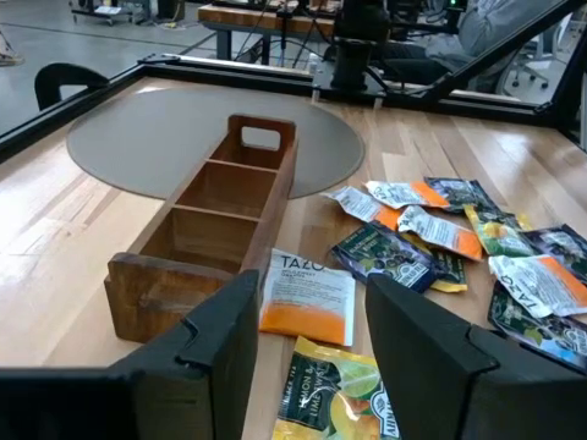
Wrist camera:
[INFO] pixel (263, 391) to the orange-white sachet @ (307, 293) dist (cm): 9
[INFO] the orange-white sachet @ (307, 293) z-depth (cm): 30
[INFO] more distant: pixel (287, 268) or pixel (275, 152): pixel (275, 152)
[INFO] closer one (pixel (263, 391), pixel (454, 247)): pixel (263, 391)
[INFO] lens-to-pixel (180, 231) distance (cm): 29
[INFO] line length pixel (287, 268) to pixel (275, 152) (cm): 15
